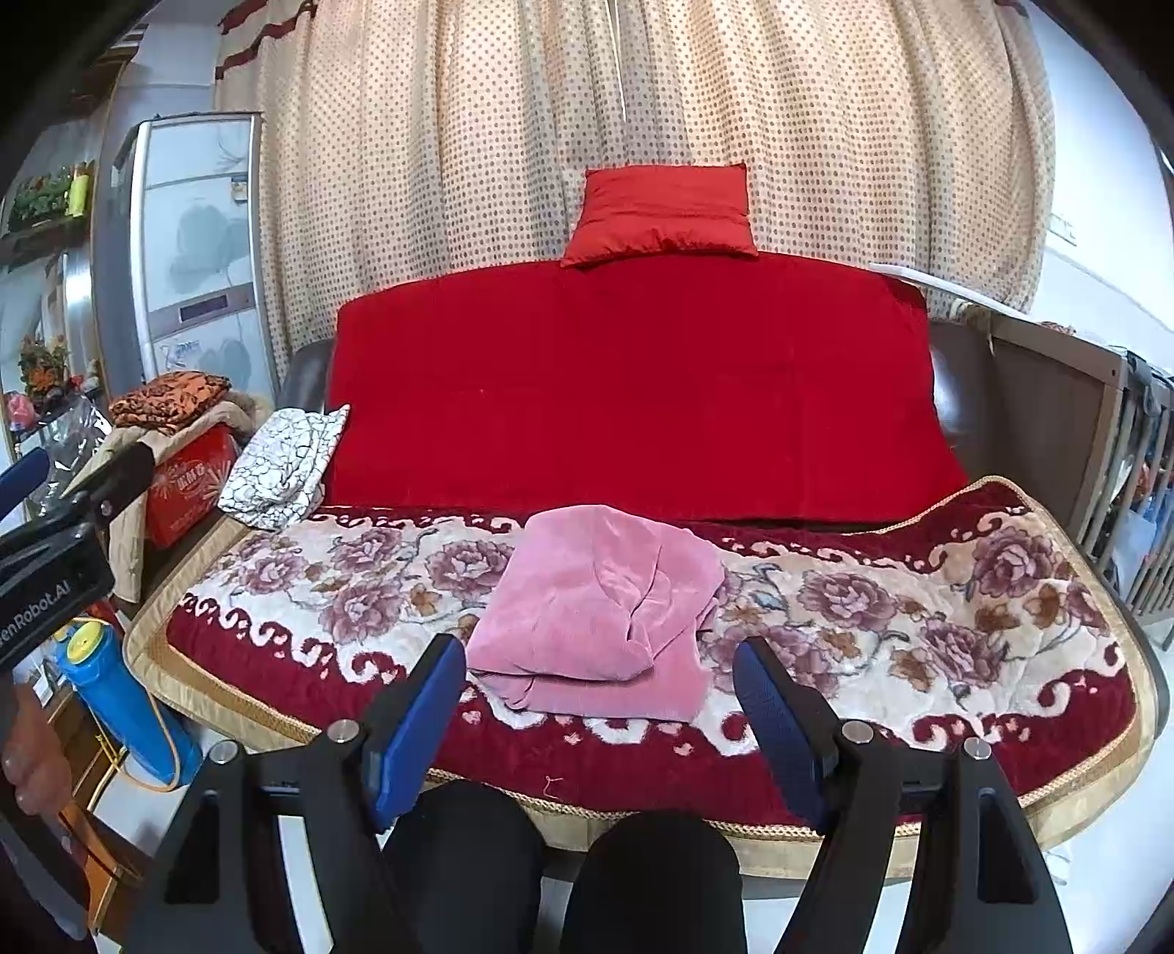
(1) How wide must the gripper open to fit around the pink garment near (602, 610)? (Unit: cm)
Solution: 21.4cm.
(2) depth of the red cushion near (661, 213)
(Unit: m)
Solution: 0.809m.
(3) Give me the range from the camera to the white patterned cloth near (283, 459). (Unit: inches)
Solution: 32.8in.
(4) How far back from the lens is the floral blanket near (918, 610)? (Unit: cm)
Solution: 48.1cm.
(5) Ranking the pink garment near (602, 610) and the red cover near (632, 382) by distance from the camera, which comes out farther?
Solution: The red cover.
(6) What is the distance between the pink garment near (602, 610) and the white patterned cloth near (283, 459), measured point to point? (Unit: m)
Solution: 0.867m.
